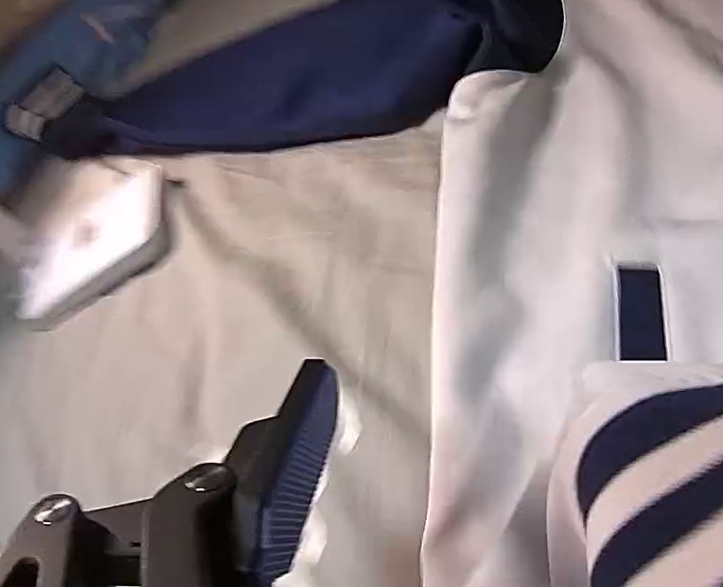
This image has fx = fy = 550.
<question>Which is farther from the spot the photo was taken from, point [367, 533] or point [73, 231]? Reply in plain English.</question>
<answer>Point [73, 231] is the more distant one.</answer>
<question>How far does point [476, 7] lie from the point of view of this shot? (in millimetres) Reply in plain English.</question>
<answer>I'd say 327 millimeters.</answer>
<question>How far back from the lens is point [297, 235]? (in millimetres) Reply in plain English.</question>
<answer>Maybe 283 millimeters.</answer>
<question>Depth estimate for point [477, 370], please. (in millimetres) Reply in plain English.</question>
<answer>Depth: 182 millimeters.</answer>
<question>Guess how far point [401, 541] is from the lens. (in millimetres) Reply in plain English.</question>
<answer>Roughly 176 millimeters from the viewpoint.</answer>
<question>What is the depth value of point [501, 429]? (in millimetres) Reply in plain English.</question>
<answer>Its depth is about 169 millimeters.</answer>
